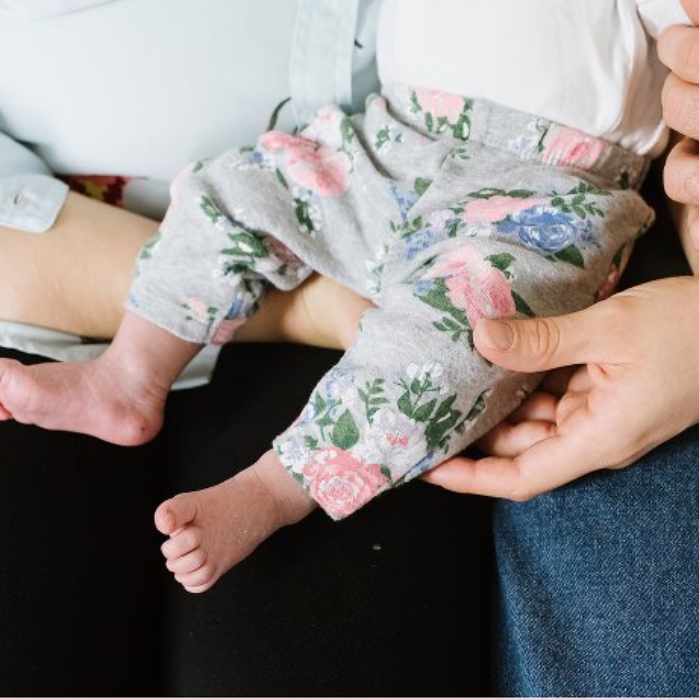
| measured depth of the elastic waistband | 61.5 cm |
| the spot at pixel (200, 87) depth beyond the spot at pixel (393, 366) | 9.2 cm |
| the floral print pants camera range | 61.2 cm |
| depth of the spot at pixel (108, 158) | 67.8 cm |
